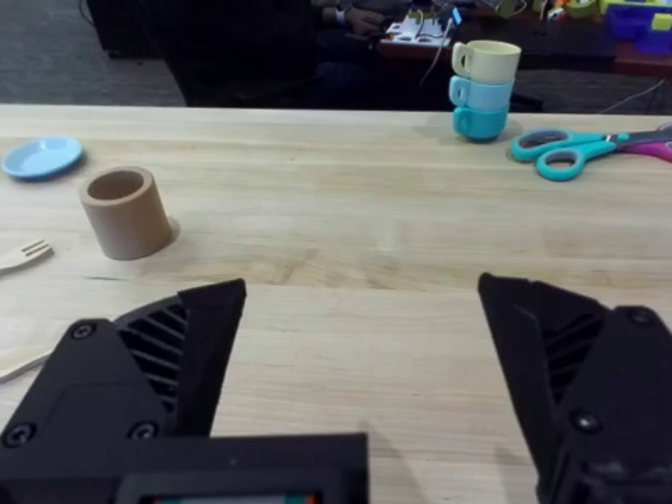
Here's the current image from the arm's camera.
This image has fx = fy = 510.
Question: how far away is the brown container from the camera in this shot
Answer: 0.415 meters

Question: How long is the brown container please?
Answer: 0.078 meters

